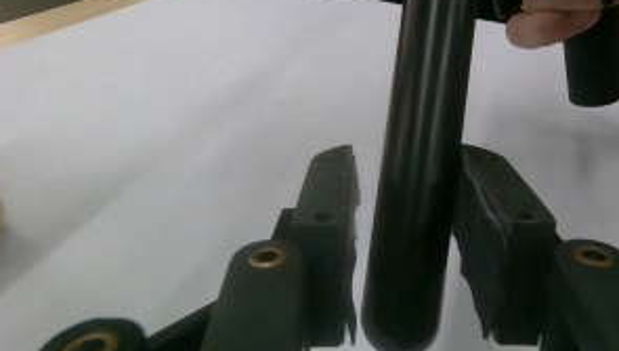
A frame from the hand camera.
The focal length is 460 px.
Query: Does the black handle @ <420, 164> fall at a range of less than 0.2 meters from the camera? (yes/no)
Result: Yes
Query: Need depth of the surface at <580, 47> from the camera. Round it.
Result: 0.18 meters
Query: what depth is the surface at <399, 211> at
Round it.
Result: 0.09 meters
Query: Depth-wise, how much farther is the surface at <275, 40> than the surface at <141, 288>? Round it.
Result: 0.21 meters
Query: Judge whether the surface at <238, 156> lies more than 0.1 meters away from the camera. (yes/no)
Result: Yes
Query: Quick one: depth of the surface at <531, 22>? Round it.
Result: 0.17 meters
Query: Along the viewing direction, how far away is the surface at <204, 125>? Round it.
Result: 0.30 meters
Query: Distance between the surface at <531, 22> and the black handle @ <420, 164> please
Round it.
Result: 0.13 meters
